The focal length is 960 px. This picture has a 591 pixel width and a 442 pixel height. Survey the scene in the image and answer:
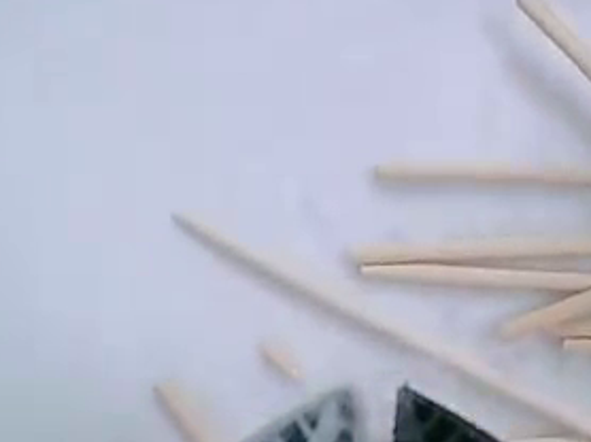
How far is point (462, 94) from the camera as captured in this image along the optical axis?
0.832 ft

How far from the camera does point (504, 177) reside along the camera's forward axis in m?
0.245

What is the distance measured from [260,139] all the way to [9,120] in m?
0.079

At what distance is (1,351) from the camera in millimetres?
284

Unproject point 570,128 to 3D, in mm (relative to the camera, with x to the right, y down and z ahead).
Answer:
(71, -24, 243)

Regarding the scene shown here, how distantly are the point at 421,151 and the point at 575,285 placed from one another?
0.054 meters

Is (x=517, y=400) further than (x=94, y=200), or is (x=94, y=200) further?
(x=94, y=200)

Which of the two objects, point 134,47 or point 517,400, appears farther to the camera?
point 134,47

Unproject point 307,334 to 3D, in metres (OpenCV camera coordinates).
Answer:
(0.003, 0.030, 0.256)

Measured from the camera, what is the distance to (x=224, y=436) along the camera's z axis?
258 mm

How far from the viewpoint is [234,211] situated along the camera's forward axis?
0.880ft

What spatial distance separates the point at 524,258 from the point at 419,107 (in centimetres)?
5.0

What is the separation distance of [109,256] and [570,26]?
0.141 m

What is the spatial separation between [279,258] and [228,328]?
0.077ft

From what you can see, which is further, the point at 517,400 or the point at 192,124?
the point at 192,124

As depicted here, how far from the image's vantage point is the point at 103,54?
290 millimetres

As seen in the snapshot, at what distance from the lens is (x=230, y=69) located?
276 mm

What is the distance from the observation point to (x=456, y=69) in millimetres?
255

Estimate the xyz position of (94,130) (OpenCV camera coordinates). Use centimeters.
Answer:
(-5.8, -2.6, 28.6)

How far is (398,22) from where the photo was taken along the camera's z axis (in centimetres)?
26.2
